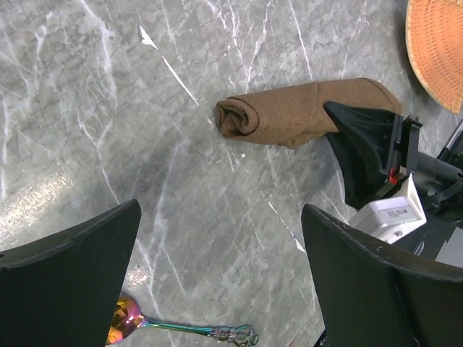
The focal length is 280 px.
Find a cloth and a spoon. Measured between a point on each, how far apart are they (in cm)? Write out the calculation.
Cloth: pixel (286, 116), depth ~ 30.7 cm
Spoon: pixel (129, 318), depth ~ 25.8 cm
Gap in the image plane ~ 24.9 cm
Depth gap = 30.7 - 25.8 = 4.9 cm
Distance = sqrt(gap in the image plane**2 + depth gap**2) = sqrt(24.9**2 + 4.9**2) = 25.4 cm
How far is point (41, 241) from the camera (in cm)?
8.8
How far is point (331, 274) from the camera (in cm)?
10.4
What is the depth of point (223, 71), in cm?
32.9
